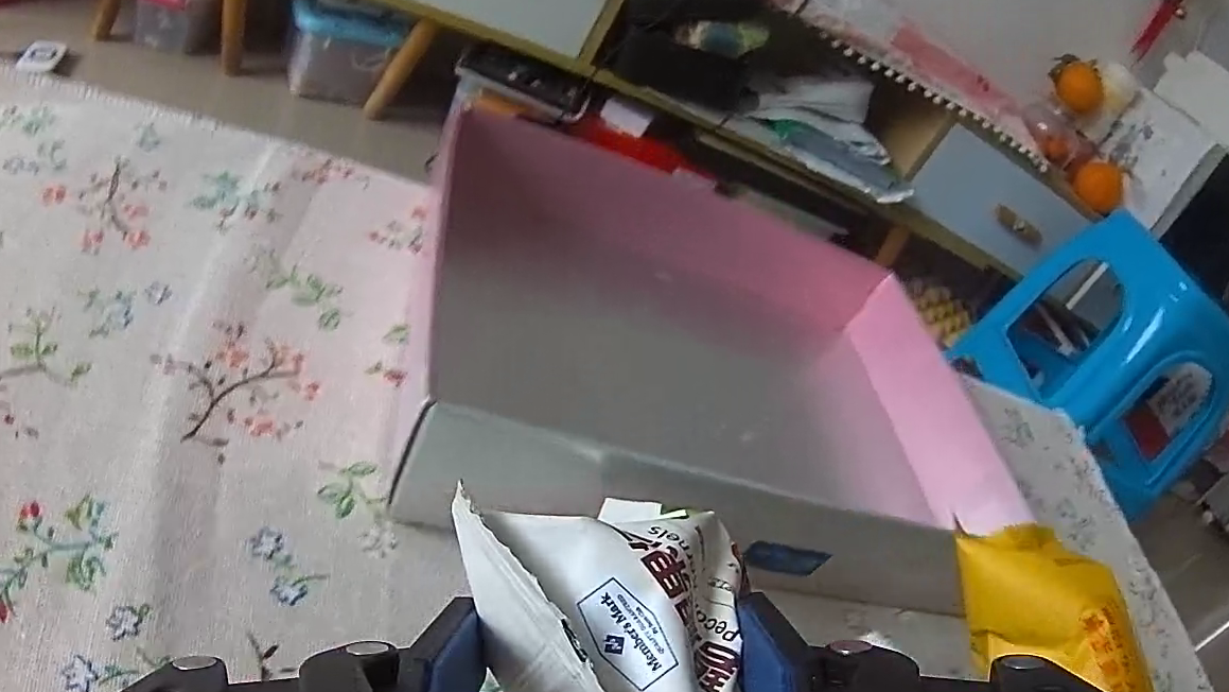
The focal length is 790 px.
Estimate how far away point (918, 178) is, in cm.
115.0
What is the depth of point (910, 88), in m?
1.036
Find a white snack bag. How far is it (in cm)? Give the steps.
Location: (610, 625)
Edges: (485, 649), (736, 676)
Size in pixels = √((736 − 485)² + (676 − 649)²) = 252 px
True size ≈ 4.3 cm
Distance = focal length × true size / size in pixels = 790 × 4.3 / 252 = 13.5 cm
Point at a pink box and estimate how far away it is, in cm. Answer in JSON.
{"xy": [621, 333], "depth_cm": 33.6}
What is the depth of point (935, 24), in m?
1.224
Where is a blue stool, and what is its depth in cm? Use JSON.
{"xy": [1170, 324], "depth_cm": 91.7}
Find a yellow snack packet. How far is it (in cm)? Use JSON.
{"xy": [1034, 597], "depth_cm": 20.1}
